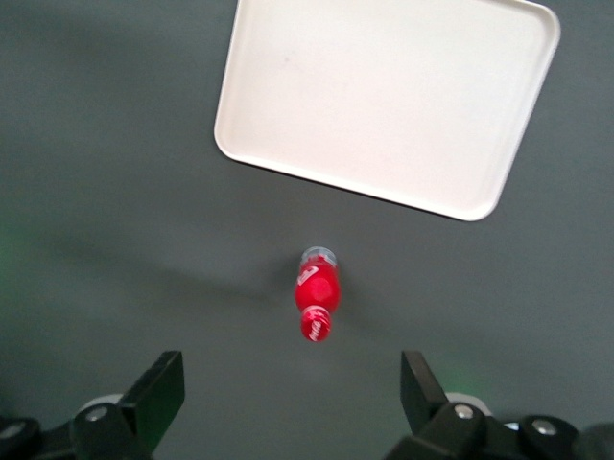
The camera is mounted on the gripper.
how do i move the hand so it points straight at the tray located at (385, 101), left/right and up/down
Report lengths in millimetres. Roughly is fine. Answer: right by 101 millimetres, then up by 176 millimetres
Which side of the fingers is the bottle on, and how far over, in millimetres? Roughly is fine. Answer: right by 14 millimetres
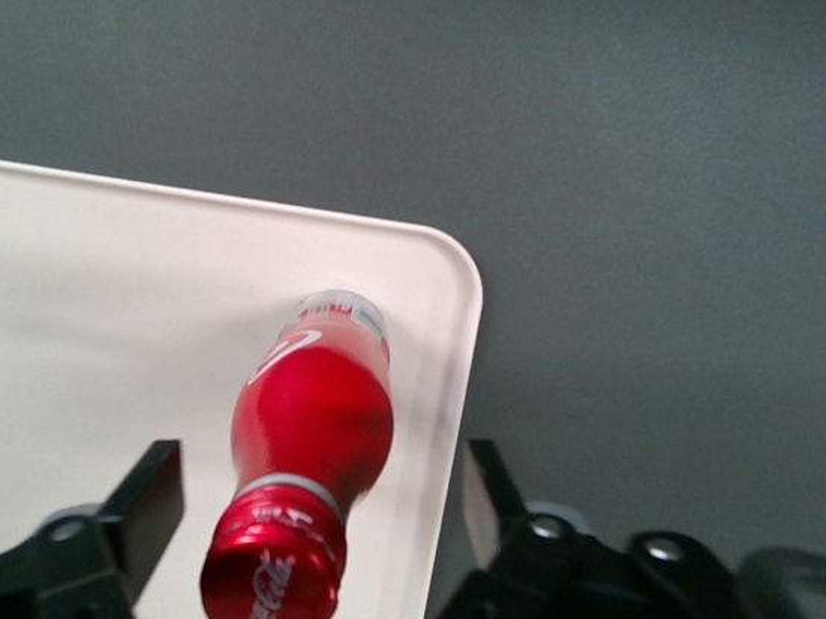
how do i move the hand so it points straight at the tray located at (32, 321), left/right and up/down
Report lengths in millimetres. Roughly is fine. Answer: left by 157 millimetres, then up by 3 millimetres
